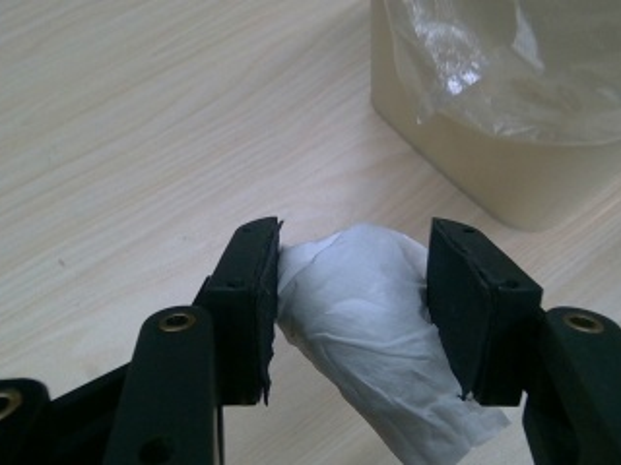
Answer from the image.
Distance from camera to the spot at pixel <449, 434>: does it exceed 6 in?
Nope
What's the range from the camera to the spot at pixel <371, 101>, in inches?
About 10.5 in
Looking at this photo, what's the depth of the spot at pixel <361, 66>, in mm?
About 285 mm
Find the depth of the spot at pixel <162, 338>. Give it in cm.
About 6.7 cm
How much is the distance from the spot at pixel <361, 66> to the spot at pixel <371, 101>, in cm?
About 3.4 cm
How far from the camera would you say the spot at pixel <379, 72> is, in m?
About 0.241 m
